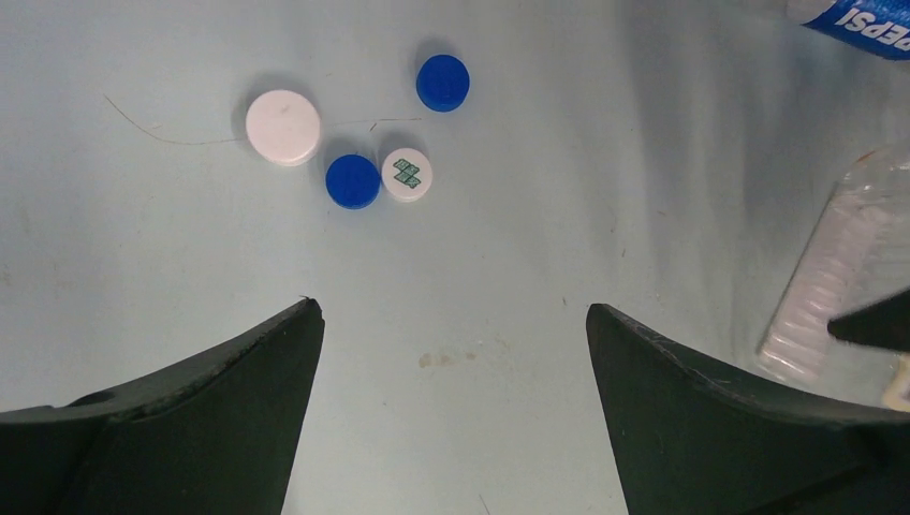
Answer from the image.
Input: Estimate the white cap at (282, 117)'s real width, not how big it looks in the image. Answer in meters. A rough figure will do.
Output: 0.04 m.
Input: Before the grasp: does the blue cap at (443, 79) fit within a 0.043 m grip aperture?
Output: Yes.
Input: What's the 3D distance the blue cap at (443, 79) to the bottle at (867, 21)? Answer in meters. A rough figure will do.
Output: 0.26 m.
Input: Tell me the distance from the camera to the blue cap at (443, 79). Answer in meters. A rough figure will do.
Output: 0.26 m.
